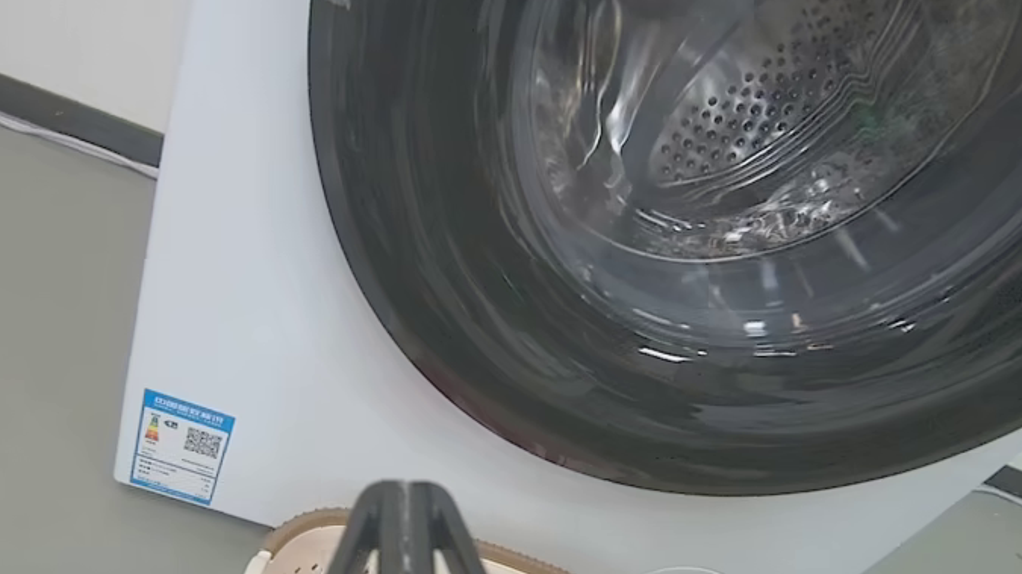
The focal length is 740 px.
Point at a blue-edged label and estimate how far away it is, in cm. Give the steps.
Pixel: (185, 429)
Opposite edges: (137, 436), (221, 461)
Size in the image = √((221 − 137)² + (461 − 436)²) = 88 px
True size ≈ 6.6 cm
Depth = focal length × true size / size in the image = 740 × 6.6 / 88 = 55.5 cm
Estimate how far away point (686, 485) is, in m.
0.512
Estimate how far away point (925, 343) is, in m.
0.439
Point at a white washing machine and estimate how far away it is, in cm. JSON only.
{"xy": [710, 176], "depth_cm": 44.8}
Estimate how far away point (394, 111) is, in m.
0.379
